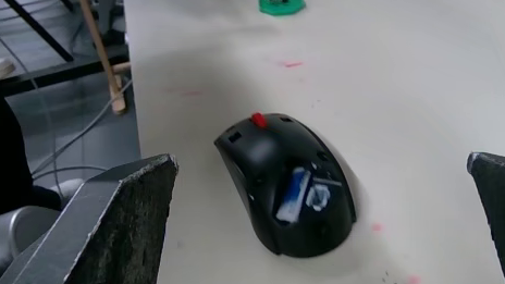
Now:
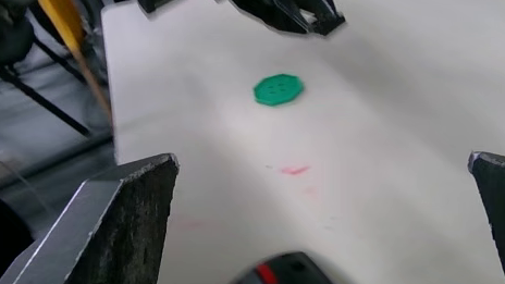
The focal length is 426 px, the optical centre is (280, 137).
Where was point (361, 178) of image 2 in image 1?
[346, 76]
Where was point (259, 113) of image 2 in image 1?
[261, 19]
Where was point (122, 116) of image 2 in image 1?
[132, 8]
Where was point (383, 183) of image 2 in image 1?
[364, 81]
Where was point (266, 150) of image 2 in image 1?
[264, 47]
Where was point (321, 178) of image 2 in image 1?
[311, 72]
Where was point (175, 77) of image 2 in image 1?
out of view
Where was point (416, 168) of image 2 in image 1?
[394, 74]
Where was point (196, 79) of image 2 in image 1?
out of view
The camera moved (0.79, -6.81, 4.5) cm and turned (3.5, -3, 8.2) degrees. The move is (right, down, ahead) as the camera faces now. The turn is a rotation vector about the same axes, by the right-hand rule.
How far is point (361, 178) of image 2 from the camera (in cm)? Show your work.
Match in image 1: (346, 76)
Lens distortion: small
Without the rotation = (346, 76) rotated by (-3.5, 3, -8.2) degrees = (361, 91)
Disparity in y = 91 - 178 = -87 px
Pixels from centre = 91 - 137 = -46 px
Depth = (focal length · move down - pixels from centre · move ahead) / disparity = (426 · (-6.81) - (-46) · 4.5) / (-87) = (-2901.06 - (-207)) / (-87) = -2694.06 / (-87) = 31.0 cm
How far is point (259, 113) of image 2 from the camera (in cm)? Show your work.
Match in image 1: (261, 19)
Lens distortion: small
Without the rotation = (261, 19) rotated by (-3.5, 3, -8.2) degrees = (269, 49)
Disparity in y = 49 - 113 = -64 px
Pixels from centre = 49 - 137 = -88 px
Depth = (focal length · move down - pixels from centre · move ahead) / disparity = (426 · (-6.81) - (-88) · 4.5) / (-64) = (-2901.06 - (-396)) / (-64) = -2505.06 / (-64) = 39.1 cm
